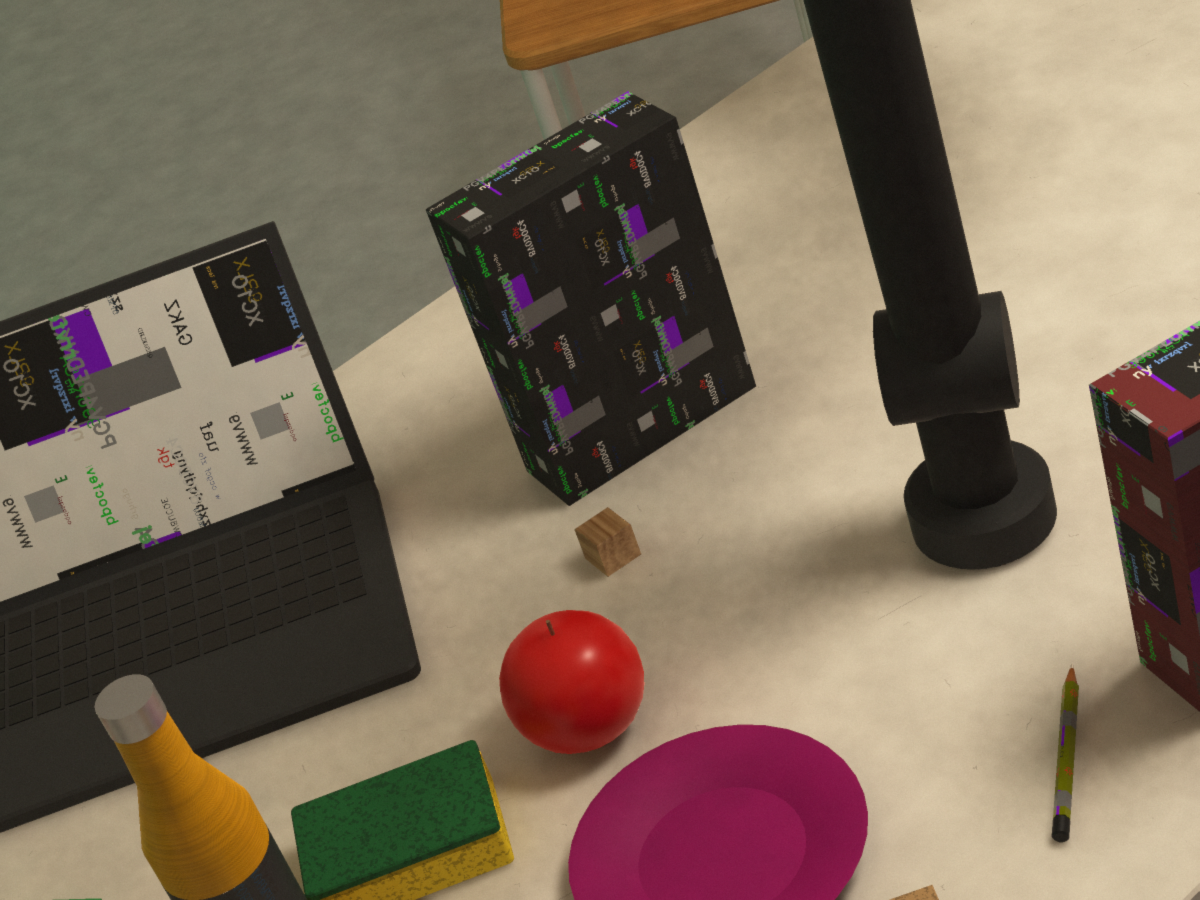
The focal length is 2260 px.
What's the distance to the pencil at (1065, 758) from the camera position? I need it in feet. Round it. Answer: approx. 4 feet
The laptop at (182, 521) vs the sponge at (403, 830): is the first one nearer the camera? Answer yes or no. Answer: no
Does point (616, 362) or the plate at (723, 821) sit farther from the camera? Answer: point (616, 362)
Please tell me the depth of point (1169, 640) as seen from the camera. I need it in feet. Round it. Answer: approx. 4 feet
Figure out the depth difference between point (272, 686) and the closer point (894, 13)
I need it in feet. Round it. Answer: approx. 1 foot
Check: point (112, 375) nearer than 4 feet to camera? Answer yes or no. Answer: no
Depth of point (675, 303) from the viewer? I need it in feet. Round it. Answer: approx. 5 feet
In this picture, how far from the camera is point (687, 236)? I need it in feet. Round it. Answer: approx. 5 feet
